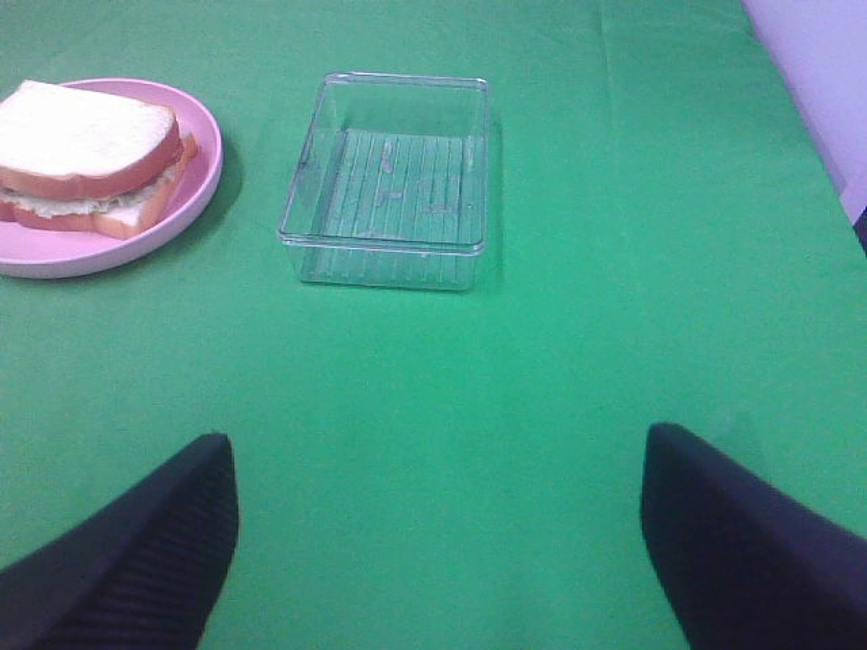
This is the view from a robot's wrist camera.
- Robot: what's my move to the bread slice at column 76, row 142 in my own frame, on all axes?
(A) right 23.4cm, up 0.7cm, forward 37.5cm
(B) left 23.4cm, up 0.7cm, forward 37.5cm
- (B) left 23.4cm, up 0.7cm, forward 37.5cm
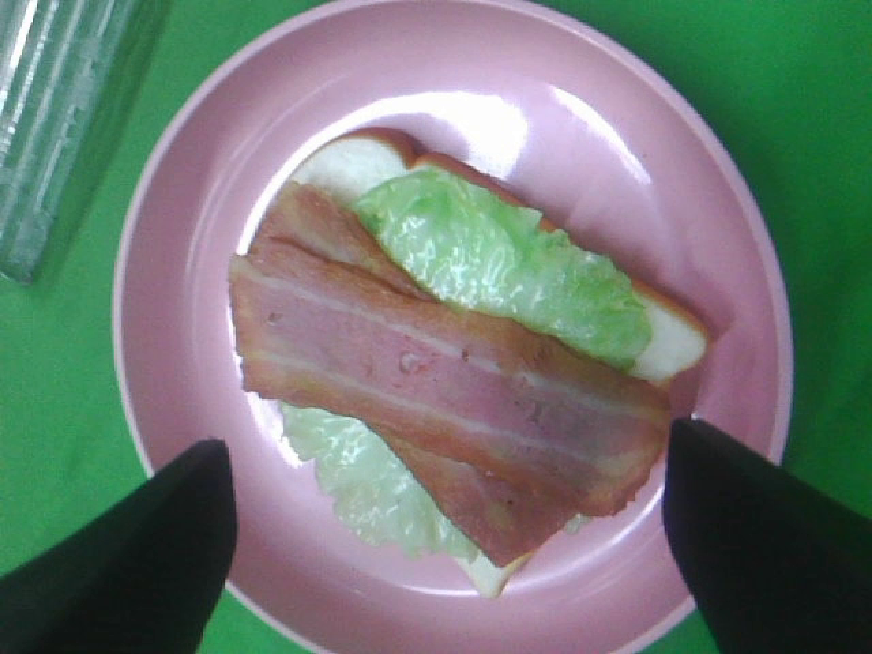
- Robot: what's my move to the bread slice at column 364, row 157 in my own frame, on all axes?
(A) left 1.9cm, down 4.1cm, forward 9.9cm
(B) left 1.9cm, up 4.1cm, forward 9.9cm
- (B) left 1.9cm, up 4.1cm, forward 9.9cm
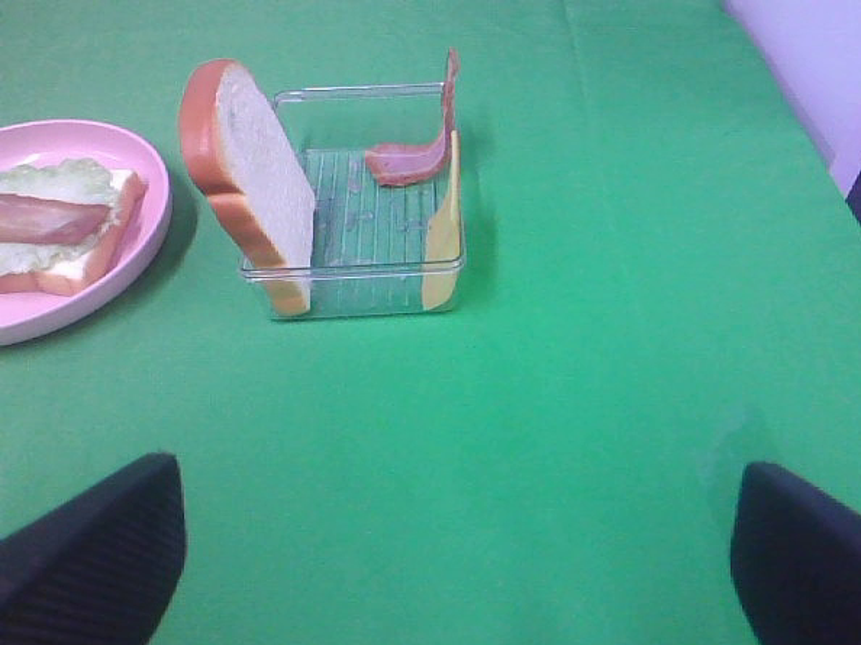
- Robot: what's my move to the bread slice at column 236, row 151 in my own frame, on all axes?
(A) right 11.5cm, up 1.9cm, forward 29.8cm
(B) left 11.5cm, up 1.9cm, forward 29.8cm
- (B) left 11.5cm, up 1.9cm, forward 29.8cm
